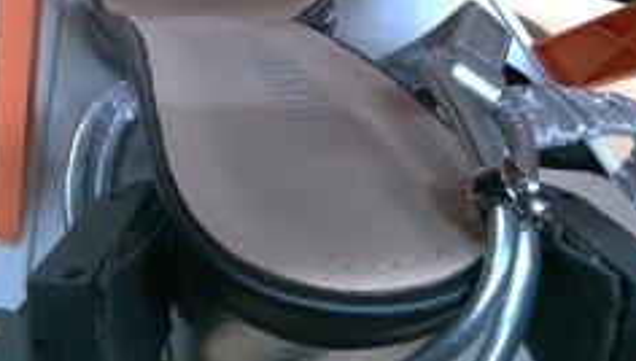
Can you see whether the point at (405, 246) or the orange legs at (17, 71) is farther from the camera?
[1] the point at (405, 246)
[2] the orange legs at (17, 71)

2

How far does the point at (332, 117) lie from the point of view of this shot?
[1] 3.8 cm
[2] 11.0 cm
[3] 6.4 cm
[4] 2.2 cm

2

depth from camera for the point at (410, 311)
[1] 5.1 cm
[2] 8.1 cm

2

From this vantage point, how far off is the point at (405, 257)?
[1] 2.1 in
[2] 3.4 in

2

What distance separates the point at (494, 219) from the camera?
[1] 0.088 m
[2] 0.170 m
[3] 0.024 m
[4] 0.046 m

1

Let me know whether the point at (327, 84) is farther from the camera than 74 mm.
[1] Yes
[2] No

1

